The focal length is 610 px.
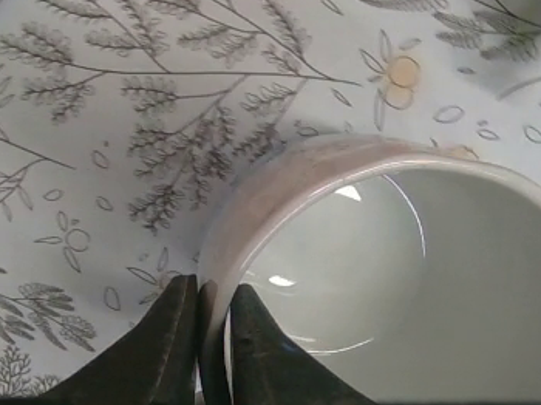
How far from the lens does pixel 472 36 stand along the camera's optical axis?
211 mm

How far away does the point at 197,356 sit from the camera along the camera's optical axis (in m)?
0.119

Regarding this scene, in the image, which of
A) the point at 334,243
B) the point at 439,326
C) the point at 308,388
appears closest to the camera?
the point at 308,388

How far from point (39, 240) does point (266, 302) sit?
8.3 cm

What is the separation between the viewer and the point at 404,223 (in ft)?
0.670

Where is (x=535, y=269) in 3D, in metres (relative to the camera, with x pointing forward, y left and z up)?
(0.147, -0.062, -0.016)

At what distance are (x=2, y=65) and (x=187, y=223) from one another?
0.271ft

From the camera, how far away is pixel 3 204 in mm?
205

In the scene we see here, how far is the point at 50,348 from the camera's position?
21.2 centimetres

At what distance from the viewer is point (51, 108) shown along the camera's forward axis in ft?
0.665

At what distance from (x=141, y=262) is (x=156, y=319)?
10.1cm

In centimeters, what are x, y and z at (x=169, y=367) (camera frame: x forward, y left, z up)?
(9.0, 1.5, -2.5)

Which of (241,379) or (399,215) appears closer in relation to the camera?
(241,379)

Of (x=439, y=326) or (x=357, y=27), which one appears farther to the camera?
(x=357, y=27)

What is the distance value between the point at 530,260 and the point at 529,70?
9.3 centimetres

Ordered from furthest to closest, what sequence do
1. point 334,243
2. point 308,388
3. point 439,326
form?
1. point 334,243
2. point 439,326
3. point 308,388

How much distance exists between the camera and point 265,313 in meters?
0.121

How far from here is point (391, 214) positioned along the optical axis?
0.204 metres

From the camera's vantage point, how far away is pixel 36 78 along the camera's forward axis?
0.660 feet

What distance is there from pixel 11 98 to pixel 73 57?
25 millimetres

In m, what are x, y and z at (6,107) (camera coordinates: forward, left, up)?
(0.201, 0.090, 0.033)

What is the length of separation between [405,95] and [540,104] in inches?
1.83

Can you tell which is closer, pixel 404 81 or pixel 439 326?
pixel 439 326
